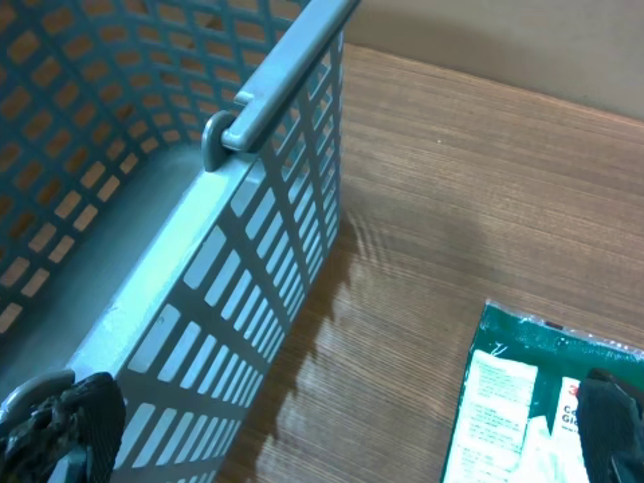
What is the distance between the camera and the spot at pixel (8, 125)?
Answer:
0.335 m.
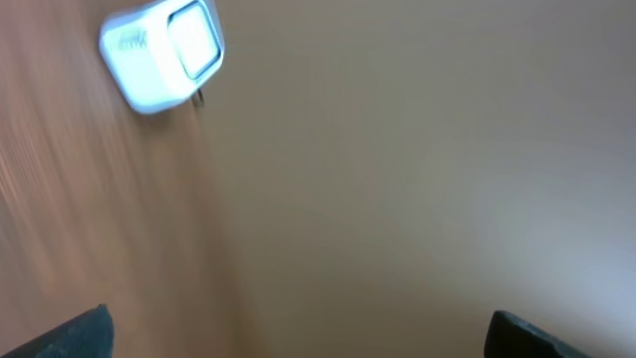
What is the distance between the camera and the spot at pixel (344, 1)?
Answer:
0.556 m.
